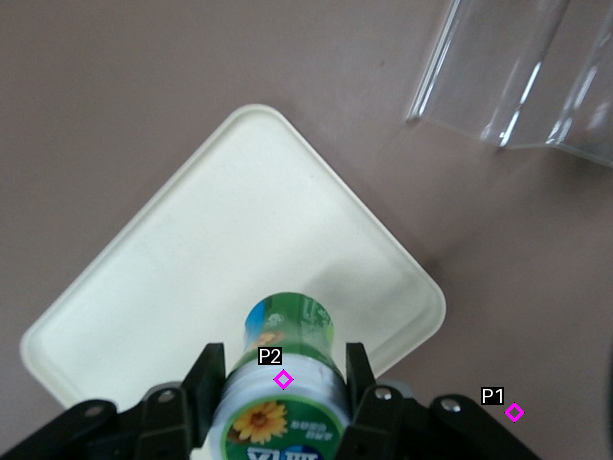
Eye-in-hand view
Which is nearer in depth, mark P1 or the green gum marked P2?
the green gum marked P2
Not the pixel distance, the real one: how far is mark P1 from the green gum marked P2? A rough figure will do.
around 0.32 m
